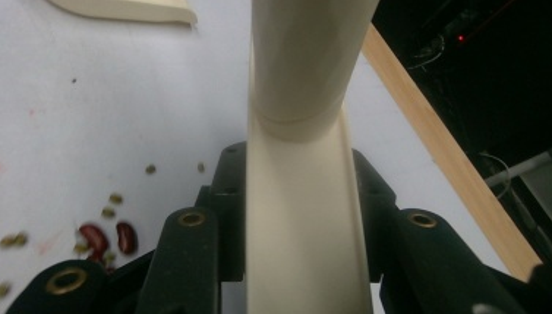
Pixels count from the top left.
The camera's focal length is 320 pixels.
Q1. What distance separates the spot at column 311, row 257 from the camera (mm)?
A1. 73 millimeters

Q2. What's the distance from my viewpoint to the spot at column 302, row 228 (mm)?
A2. 77 millimeters

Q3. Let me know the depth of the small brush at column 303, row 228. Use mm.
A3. 77 millimeters

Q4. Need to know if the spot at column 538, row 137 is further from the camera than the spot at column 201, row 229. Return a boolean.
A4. True

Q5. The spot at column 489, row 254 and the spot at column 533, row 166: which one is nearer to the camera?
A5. The spot at column 489, row 254

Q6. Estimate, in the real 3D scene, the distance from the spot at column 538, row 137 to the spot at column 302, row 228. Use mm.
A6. 1589 millimeters

